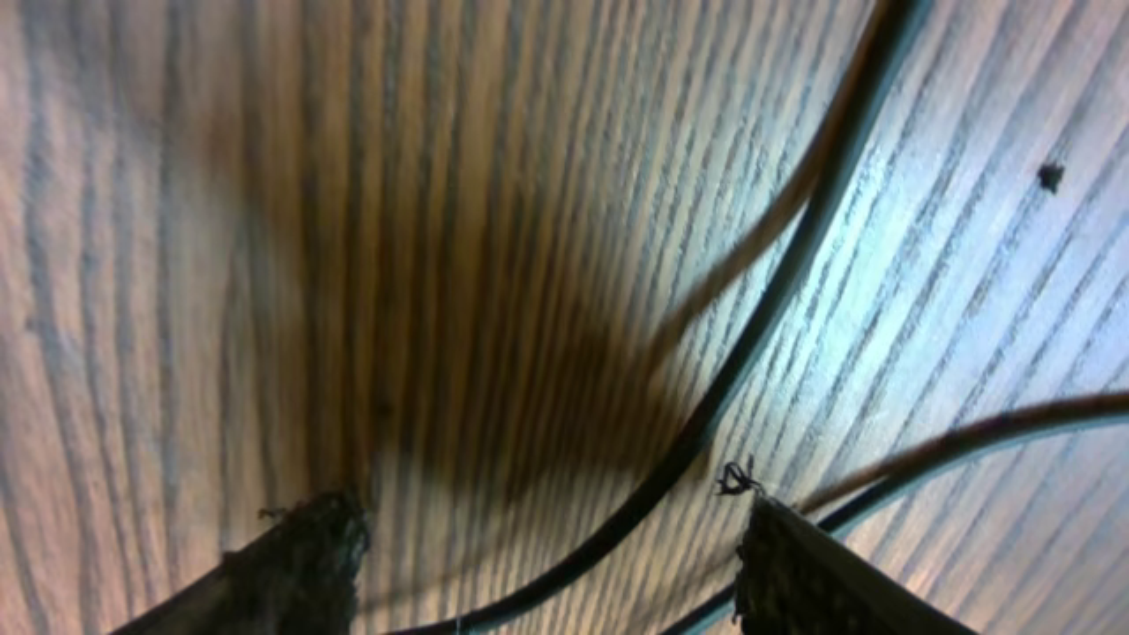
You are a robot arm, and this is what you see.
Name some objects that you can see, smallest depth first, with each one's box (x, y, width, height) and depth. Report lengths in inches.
black cable: [393, 0, 535, 635], 2.9 in
small black debris: [1037, 162, 28, 32], 3.3 in
small black debris: [716, 455, 48, 41], 4.1 in
black cable: [663, 393, 466, 242], 4.2 in

